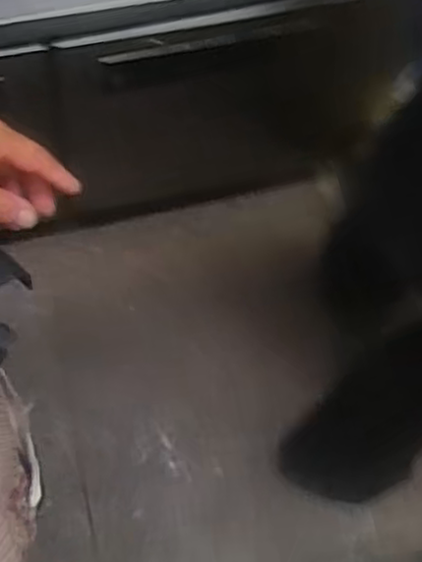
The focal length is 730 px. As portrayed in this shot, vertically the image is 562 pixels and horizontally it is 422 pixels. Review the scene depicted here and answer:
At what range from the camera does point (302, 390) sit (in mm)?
1404

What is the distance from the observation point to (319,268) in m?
1.40

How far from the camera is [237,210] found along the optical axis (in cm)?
151.4

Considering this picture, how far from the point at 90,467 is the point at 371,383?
0.54 meters

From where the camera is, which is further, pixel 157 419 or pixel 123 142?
pixel 157 419

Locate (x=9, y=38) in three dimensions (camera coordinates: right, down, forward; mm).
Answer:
(-223, -268, 770)

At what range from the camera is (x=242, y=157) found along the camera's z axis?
1.21 metres

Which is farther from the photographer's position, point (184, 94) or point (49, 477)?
point (49, 477)

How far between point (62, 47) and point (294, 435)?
0.86 meters

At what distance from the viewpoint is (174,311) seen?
1.44 m

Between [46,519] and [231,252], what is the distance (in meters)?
0.60

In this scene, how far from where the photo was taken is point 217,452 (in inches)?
55.55

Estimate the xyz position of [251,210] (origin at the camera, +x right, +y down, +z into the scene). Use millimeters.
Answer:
(81, -145, 1500)

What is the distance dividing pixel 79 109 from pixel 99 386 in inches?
24.89

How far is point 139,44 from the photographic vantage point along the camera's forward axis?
859 millimetres

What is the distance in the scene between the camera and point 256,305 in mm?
1422

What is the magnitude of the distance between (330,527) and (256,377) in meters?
0.28

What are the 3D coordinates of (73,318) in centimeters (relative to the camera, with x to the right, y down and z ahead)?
(-27.0, 7.3, 143.2)

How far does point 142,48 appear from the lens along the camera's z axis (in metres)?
0.87

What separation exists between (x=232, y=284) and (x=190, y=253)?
0.10 meters
